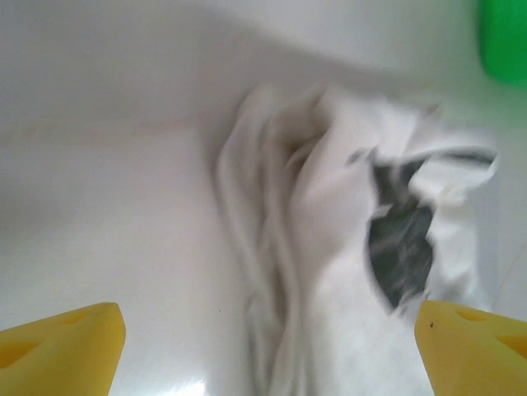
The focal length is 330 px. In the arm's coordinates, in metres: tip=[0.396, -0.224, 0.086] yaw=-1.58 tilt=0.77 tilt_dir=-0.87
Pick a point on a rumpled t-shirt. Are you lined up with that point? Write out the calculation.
Rumpled t-shirt: pixel (329, 247)
Where the gripper would land if it went straight down: (181, 276)
Gap right in the image ≈ 0.049 m
Gap up in the image ≈ 0.013 m
Image right, in the arm's axes = (cos(yaw), sin(yaw)) = (cos(-1.58), sin(-1.58)) = (-0.009, -1.000)
Image up, in the arm's axes = (-sin(yaw), cos(yaw)) = (1.000, -0.009)
Move = gap right × image right + gap up × image up = 0.049 × (-0.009, -1.000) + 0.013 × (1.000, -0.009) = (0.013, -0.049) m
Target = tip + move = (0.396, -0.224) + (0.013, -0.049) = (0.409, -0.273) m
Length of the move = √(0.013² + (-0.049)²) = 0.051 m
Lined up (within 0.02 m)? 0.051 ≥ 0.02, so no
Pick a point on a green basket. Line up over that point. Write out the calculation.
Green basket: pixel (505, 37)
Where the gripper would land if it went straight down: (181, 276)
Gap right in the image ≈ 0.284 m
Gap up in the image ≈ 0.178 m
Image right, in the arm's axes = (cos(yaw), sin(yaw)) = (cos(-1.58), sin(-1.58)) = (-0.009, -1.000)
Image up, in the arm's axes = (-sin(yaw), cos(yaw)) = (1.000, -0.009)
Move = gap right × image right + gap up × image up = 0.284 × (-0.009, -1.000) + 0.178 × (1.000, -0.009) = (0.175, -0.286) m
Target = tip + move = (0.396, -0.224) + (0.175, -0.286) = (0.571, -0.510) m
Length of the move = √(0.175² + (-0.286)²) = 0.335 m
Lined up already (within 0.02 m)? 0.335 ≥ 0.02, so no
